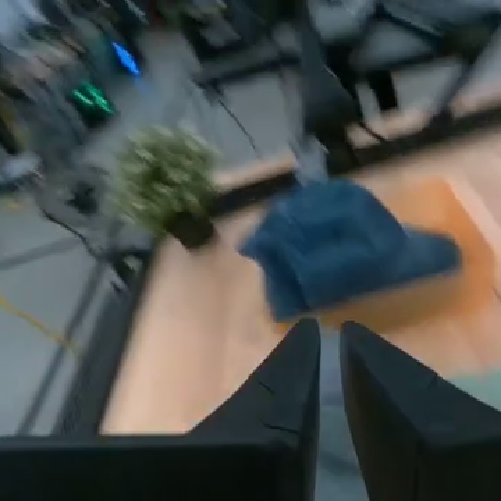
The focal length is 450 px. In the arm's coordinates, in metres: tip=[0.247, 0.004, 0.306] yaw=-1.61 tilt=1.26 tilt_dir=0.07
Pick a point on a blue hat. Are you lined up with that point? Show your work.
Blue hat: at (340, 251)
Going straight down, the gripper lands: below the picture
Offset right in the picture ≈ -0.020 m
Offset up in the picture ≈ 0.293 m
Picture right, in the arm's axes = (cos(yaw), sin(yaw)) = (cos(-1.61), sin(-1.61)) = (-0.039, -0.999)
Picture up, in the arm's axes = (-sin(yaw), cos(yaw)) = (0.999, -0.039)
Move = offset right * picture right + offset up * picture up = -0.020 * (-0.039, -0.999) + 0.293 * (0.999, -0.039) = (0.293, 0.009) m
New position = tip + move = (0.247, 0.004) + (0.293, 0.009) = (0.540, 0.013) m
Distance to move = sqrt(0.293^2 + 0.009^2) = 0.293 m
Lined up (within 0.02 m)? 0.293 >= 0.02, so no
